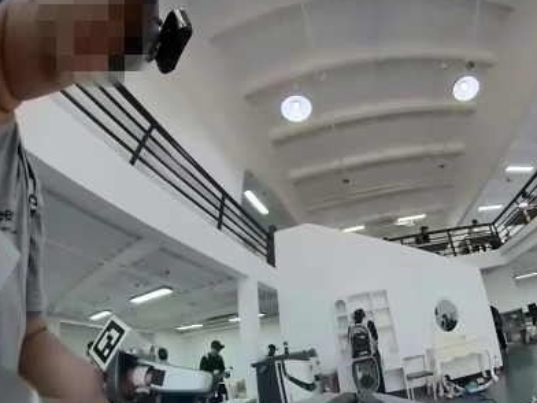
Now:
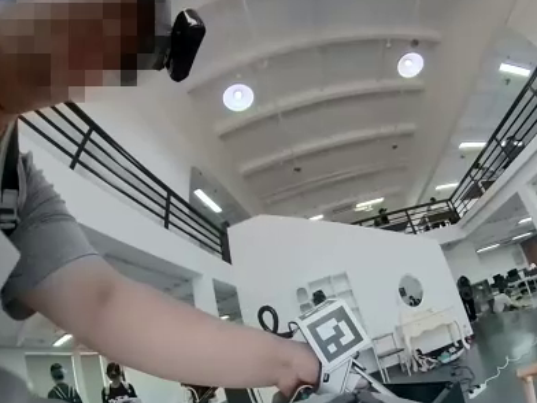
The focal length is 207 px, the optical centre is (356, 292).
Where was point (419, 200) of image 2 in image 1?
[462, 221]
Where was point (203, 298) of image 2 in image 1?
[246, 298]
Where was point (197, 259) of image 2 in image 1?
[245, 261]
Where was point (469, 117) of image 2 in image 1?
[518, 141]
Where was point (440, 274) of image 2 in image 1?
[478, 302]
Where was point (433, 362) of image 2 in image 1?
[460, 390]
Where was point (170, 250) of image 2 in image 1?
[219, 249]
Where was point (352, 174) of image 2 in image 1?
[397, 189]
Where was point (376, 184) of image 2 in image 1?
[419, 200]
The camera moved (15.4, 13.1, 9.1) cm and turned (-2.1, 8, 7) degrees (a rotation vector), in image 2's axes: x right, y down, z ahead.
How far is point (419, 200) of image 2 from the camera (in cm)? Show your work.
In image 1: (462, 221)
Lens distortion: too large to triangulate
Depth by eye ≈ 735.4 cm
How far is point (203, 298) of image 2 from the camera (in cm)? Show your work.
In image 1: (246, 298)
Lens distortion: too large to triangulate
Depth by eye ≈ 252.7 cm
